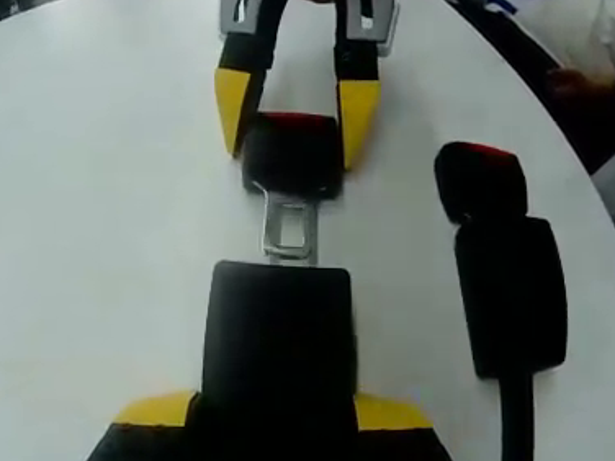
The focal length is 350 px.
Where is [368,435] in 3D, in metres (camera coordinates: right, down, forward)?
(0.018, 0.055, 0.081)

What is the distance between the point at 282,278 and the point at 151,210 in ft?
0.309

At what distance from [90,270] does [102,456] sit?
109mm

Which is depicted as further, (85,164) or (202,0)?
(202,0)

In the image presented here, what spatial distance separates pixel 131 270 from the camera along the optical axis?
14.8cm

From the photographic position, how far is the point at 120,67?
0.252m

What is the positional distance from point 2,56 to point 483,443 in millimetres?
623

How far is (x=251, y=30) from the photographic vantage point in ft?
0.549

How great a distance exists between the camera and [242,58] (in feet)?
0.563

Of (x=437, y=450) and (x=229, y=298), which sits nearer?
(x=437, y=450)

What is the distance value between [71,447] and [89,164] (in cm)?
16.4

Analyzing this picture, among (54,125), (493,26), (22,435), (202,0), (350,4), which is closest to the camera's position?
(22,435)

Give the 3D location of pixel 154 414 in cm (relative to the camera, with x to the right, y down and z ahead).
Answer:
(-4.2, 5.3, 8.2)

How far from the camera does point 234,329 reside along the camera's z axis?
4.07 inches

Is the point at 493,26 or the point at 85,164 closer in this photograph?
the point at 85,164

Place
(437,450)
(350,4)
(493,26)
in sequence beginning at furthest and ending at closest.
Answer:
(493,26) > (350,4) > (437,450)

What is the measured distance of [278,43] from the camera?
284mm

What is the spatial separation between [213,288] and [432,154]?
16.7 centimetres

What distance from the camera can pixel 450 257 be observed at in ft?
0.555

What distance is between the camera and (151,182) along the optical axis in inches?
7.05

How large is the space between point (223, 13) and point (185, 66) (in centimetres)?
10.1

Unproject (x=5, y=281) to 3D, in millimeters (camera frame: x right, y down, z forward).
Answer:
(-161, 28, 133)

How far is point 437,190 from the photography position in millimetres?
195
